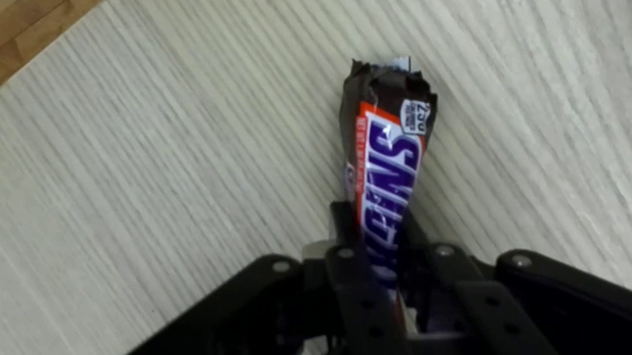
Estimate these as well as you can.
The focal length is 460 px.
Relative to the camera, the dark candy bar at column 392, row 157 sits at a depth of 140 millimeters.
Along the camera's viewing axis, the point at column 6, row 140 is 186 millimeters out.
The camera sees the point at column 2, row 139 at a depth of 186 millimeters.
